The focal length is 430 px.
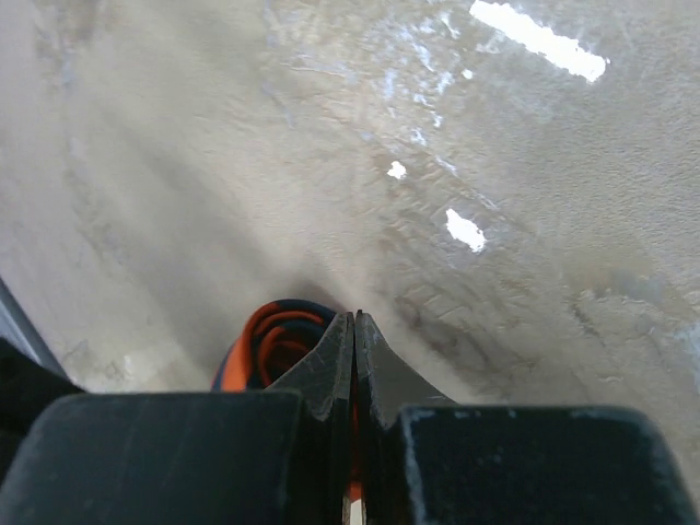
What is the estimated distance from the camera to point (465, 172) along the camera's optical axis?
138mm

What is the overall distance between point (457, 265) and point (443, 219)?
0.016 m

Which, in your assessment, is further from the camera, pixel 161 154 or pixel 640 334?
pixel 161 154

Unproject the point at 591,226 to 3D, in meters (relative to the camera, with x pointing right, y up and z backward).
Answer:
(0.066, 0.012, -0.121)

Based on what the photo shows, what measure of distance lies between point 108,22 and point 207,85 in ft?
0.284

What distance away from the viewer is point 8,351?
0.144 meters

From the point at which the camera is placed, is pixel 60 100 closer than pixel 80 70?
No

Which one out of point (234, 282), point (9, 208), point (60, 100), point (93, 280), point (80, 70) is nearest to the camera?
point (234, 282)

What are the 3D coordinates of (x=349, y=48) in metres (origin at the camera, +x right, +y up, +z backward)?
(-0.003, 0.078, -0.151)

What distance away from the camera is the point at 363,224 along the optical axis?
0.165 metres

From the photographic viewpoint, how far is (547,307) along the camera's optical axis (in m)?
0.133

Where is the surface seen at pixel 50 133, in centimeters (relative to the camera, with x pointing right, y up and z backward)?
(-21.3, 9.3, -29.3)

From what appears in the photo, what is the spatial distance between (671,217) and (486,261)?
0.167ft

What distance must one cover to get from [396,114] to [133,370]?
0.865ft

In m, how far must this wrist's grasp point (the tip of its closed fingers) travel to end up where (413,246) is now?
0.034

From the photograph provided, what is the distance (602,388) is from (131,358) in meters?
0.291

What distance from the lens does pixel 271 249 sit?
0.642ft

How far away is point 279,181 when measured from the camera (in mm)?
184

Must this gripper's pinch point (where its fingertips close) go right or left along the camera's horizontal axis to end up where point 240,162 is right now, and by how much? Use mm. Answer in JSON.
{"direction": "left", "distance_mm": 52}

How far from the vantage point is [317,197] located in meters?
0.174

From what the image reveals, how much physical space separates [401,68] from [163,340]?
21.8 centimetres

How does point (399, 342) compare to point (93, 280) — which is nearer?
point (399, 342)

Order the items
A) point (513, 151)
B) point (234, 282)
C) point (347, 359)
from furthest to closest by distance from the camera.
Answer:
1. point (234, 282)
2. point (513, 151)
3. point (347, 359)

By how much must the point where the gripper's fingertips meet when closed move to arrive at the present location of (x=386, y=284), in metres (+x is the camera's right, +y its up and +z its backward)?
(0.012, 0.012, -0.016)

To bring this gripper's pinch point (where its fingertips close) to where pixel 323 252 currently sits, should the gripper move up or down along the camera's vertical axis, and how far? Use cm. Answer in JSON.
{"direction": "up", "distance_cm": 2.5}

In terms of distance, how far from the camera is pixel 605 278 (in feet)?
0.400

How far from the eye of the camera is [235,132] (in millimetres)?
192
